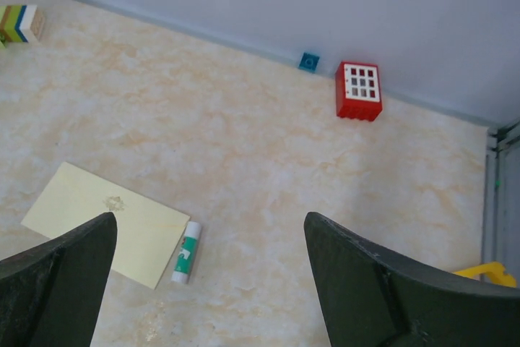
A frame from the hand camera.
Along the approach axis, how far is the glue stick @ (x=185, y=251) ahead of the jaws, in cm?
11.0
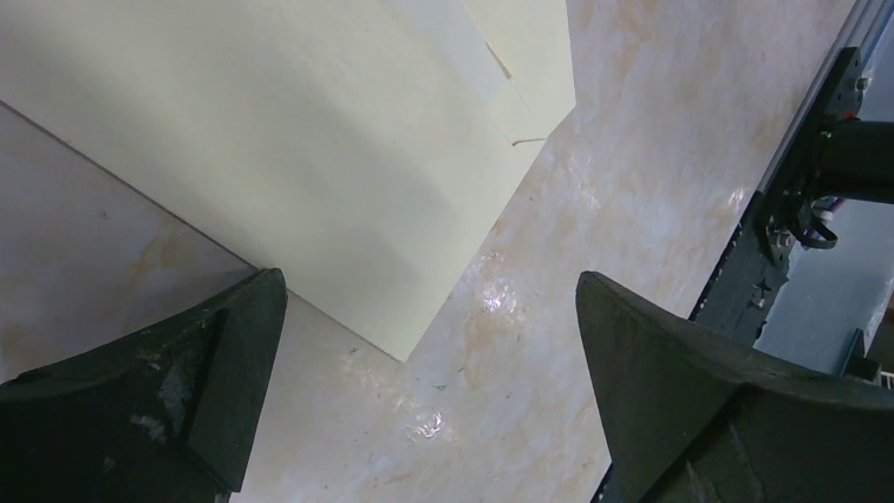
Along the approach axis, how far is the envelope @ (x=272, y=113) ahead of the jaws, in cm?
3.3
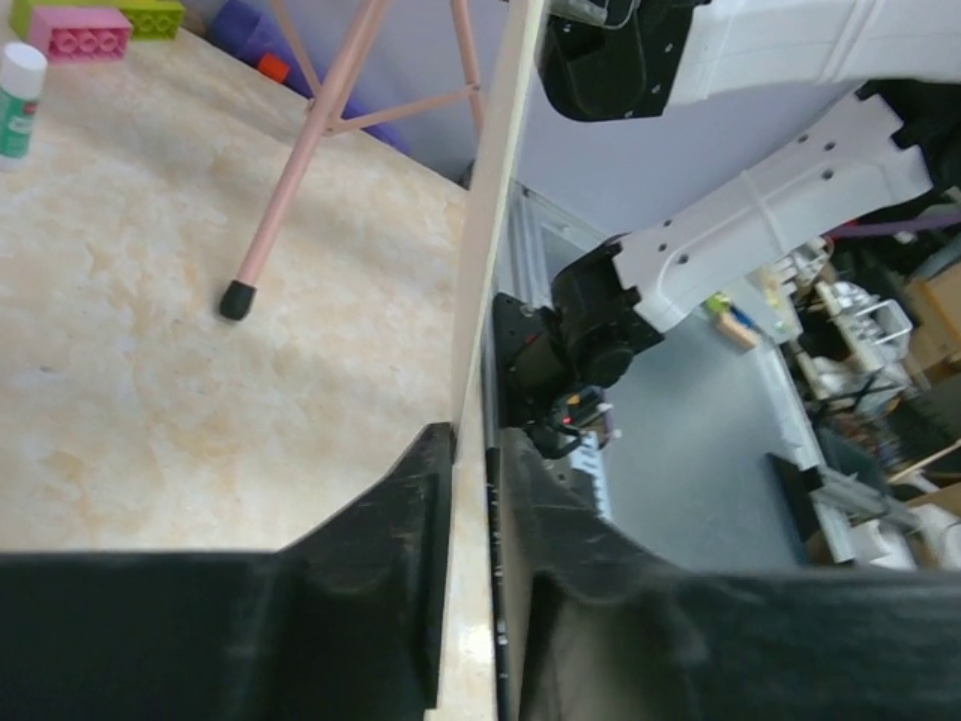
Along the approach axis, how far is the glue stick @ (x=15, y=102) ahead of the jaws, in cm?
26.8
